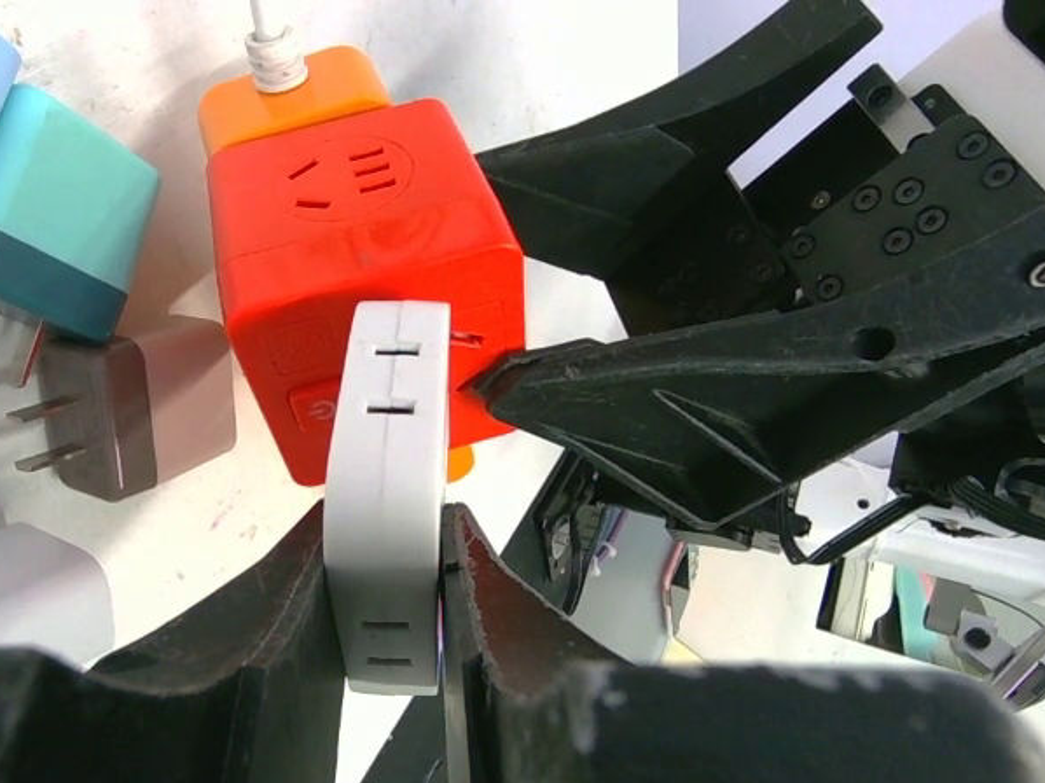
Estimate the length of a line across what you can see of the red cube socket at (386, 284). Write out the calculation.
Physical span ≈ 5.9 cm
Endpoints: (228, 327), (520, 249)
Span in the image = sqrt((520 - 228)^2 + (327 - 249)^2) = 302 px
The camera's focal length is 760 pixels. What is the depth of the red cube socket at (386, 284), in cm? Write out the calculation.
Distance = focal length * physical span / span in the image = 760 * 5.9 / 302 = 14.8 cm
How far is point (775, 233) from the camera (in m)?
0.22
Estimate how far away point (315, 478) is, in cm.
17.8
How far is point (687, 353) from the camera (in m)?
0.16
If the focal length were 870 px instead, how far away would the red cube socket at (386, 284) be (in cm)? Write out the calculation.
Distance = focal length * physical span / span in the image = 870 * 5.9 / 302 = 17.0 cm
